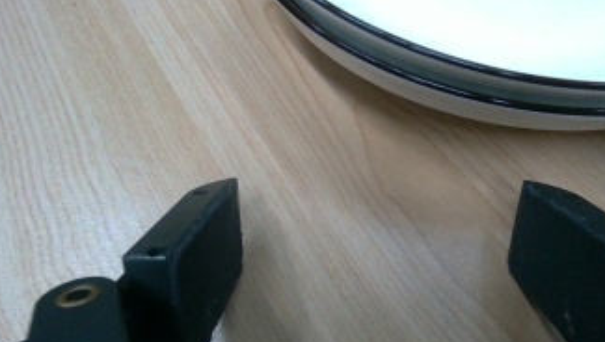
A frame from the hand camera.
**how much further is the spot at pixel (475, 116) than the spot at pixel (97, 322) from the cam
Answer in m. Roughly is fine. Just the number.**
0.04

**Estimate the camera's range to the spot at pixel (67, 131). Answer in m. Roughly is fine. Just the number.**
0.13

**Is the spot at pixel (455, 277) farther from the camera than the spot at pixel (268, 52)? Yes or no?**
no

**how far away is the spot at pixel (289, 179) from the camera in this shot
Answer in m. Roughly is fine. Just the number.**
0.12

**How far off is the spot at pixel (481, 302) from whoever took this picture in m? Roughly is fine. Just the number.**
0.09

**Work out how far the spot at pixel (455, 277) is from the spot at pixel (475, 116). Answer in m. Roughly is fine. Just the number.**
0.04

